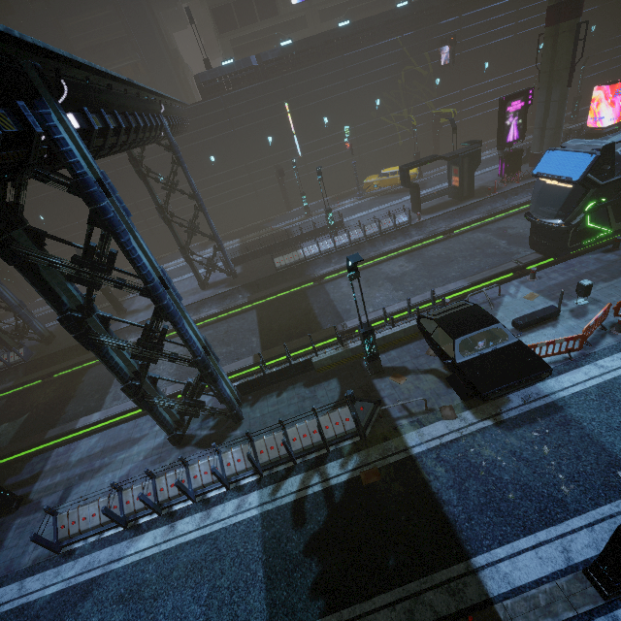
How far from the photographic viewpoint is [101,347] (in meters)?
9.84

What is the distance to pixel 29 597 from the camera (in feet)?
31.0

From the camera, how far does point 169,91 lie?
39.5 meters

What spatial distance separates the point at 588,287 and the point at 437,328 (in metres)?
6.70

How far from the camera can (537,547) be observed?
7273 millimetres

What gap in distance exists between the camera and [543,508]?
781 cm

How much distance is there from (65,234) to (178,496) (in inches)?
1290

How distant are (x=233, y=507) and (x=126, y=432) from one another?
7.13m

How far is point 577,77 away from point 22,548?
57801 mm

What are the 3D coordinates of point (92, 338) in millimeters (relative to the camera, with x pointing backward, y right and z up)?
(-9453, -6632, -842)

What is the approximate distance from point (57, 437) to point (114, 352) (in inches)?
380

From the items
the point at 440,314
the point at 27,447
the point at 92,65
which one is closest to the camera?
the point at 92,65

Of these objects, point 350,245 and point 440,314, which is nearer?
point 440,314

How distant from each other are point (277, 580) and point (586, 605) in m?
6.81

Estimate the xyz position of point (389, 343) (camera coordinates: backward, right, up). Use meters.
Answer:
(-13.54, 3.45, -1.46)

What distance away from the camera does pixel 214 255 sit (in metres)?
23.7

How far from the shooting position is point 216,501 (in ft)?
33.7

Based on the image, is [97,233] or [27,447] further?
[97,233]

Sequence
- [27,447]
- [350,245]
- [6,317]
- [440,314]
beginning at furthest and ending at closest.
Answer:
[6,317] → [350,245] → [27,447] → [440,314]

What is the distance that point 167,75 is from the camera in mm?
38625

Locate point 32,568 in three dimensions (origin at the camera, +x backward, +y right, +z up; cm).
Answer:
(-1016, -909, -843)

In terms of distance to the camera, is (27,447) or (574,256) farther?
(574,256)

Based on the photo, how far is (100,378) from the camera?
65.9 ft
